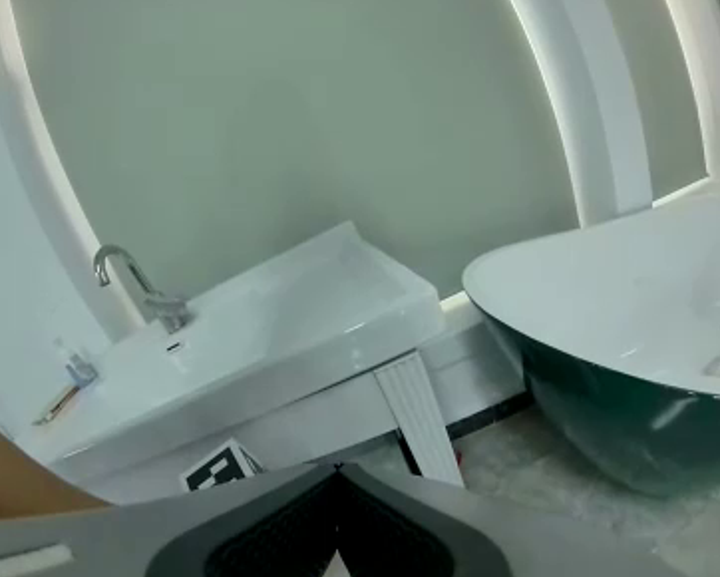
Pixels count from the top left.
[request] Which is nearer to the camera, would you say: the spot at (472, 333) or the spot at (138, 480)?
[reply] The spot at (138, 480).
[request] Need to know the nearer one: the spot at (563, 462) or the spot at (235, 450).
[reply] The spot at (235, 450).
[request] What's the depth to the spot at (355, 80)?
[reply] 0.770 m.
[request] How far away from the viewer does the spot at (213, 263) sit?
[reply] 0.857 m.
